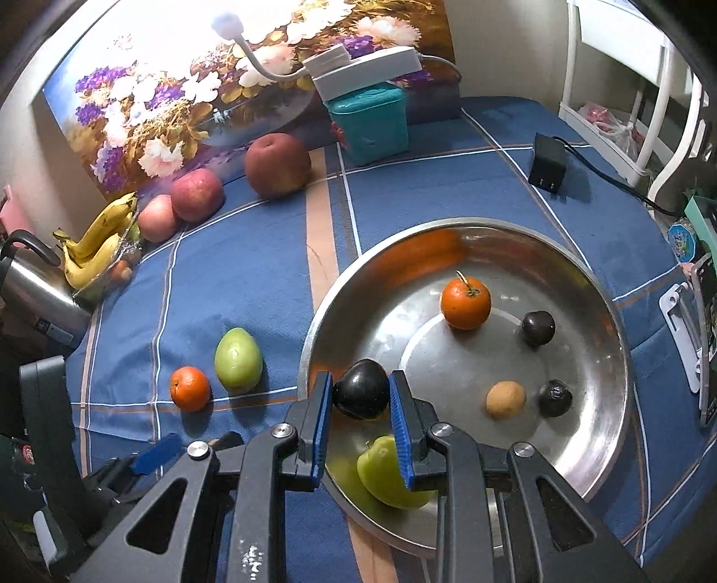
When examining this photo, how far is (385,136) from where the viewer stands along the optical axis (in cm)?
26.0

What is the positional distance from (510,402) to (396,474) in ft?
0.262

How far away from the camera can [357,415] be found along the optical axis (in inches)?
4.51

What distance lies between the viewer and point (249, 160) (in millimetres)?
254

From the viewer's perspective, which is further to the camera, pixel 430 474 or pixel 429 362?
pixel 429 362

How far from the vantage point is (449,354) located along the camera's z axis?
7.32 inches

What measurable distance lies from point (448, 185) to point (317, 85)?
6.85 inches

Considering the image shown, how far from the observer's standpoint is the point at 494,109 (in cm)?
30.8

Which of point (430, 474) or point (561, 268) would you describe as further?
point (561, 268)

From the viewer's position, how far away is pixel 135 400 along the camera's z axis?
0.739 ft

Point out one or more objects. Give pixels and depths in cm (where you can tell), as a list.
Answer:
- steel bowl (601, 453)
- dark plum (361, 395): 11.0 cm

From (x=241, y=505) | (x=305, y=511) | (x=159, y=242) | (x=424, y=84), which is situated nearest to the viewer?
(x=241, y=505)

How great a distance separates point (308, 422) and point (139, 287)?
14.75 inches

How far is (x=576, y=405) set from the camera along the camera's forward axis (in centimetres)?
14.2

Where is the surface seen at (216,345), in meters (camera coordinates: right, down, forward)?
(-0.129, 0.034, 0.228)

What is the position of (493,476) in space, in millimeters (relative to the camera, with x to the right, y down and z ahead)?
(40, 49, 62)

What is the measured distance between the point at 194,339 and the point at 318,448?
0.222 m

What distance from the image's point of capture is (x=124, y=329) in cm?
27.6
